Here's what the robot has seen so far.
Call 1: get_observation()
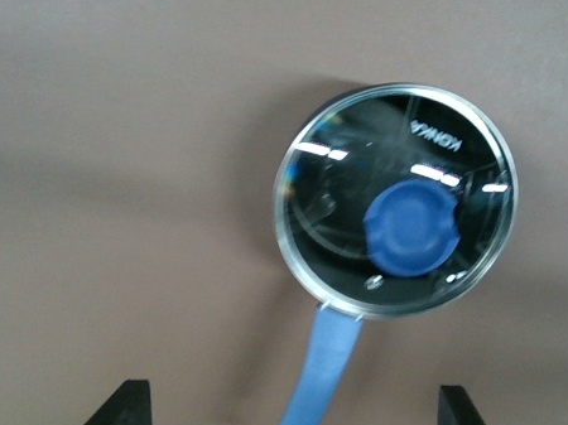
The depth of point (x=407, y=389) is 0.483 m.
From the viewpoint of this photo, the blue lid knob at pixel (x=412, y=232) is 0.296 m away.
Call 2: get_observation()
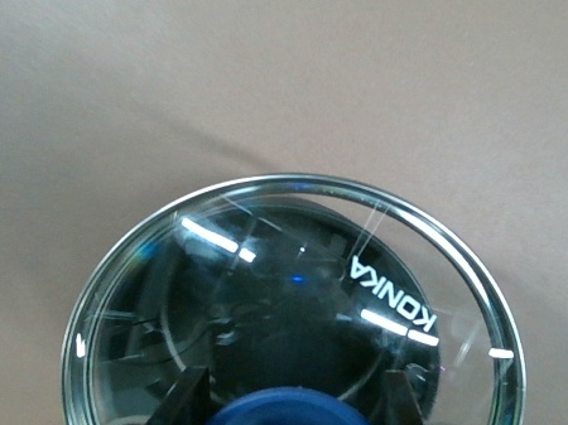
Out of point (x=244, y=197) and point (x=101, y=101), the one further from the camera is point (x=101, y=101).
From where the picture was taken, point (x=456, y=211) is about 0.314 m away.
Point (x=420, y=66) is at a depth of 0.303 m.
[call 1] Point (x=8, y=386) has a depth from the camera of 0.488 m.
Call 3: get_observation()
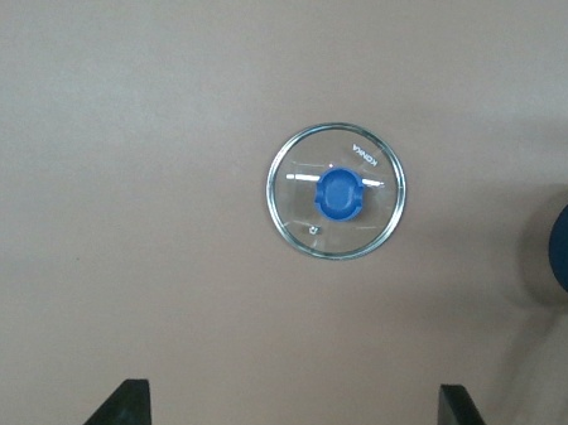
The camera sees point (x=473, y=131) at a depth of 0.601 m.
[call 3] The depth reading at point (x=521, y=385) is 0.635 m.
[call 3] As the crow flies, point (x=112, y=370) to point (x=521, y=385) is 0.550 m.
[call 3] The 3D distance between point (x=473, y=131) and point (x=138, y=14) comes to 0.432 m.
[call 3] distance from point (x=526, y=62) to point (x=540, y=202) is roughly 0.178 m
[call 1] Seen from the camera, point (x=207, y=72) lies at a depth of 0.400 m.
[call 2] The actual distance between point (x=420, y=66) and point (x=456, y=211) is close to 0.096 m.
